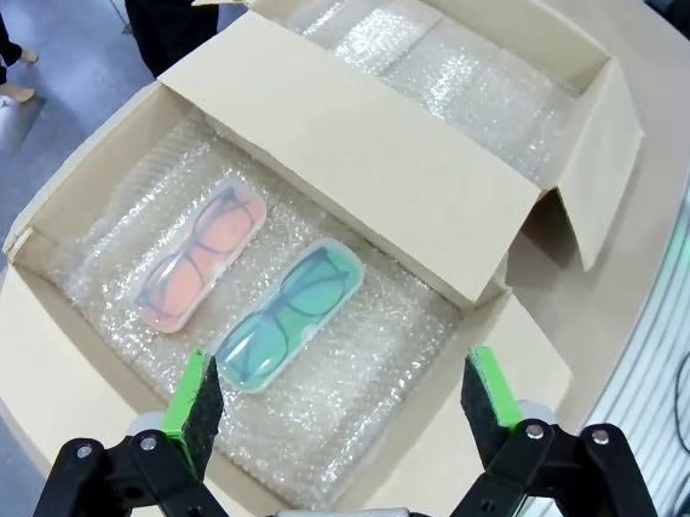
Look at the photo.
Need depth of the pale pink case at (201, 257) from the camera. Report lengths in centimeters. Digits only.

43.2

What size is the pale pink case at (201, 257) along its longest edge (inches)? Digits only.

6.8

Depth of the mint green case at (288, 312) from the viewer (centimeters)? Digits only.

38.1

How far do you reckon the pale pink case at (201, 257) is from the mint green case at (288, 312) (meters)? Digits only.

0.115

